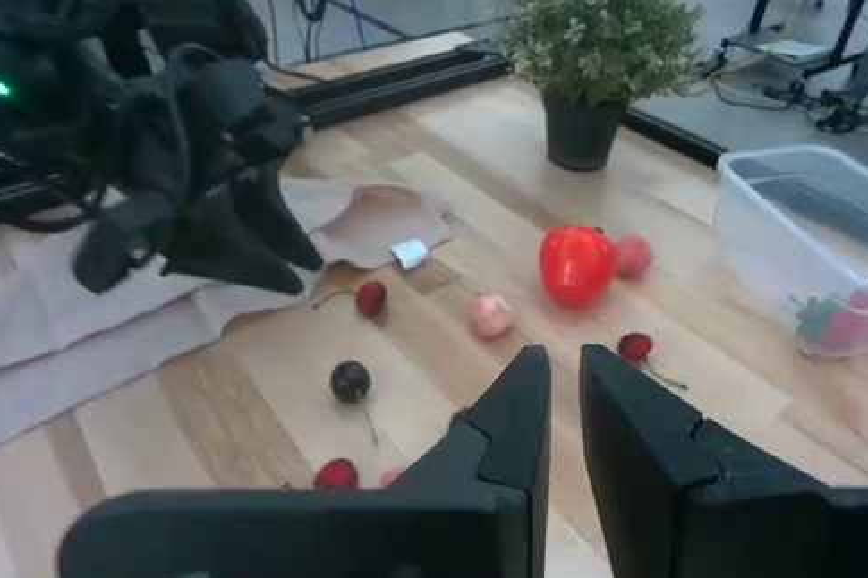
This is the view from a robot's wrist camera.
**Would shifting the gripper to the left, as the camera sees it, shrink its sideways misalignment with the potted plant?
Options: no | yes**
no

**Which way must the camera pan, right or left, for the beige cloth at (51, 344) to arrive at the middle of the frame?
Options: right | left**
left

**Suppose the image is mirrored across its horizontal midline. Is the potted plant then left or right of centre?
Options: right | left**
right

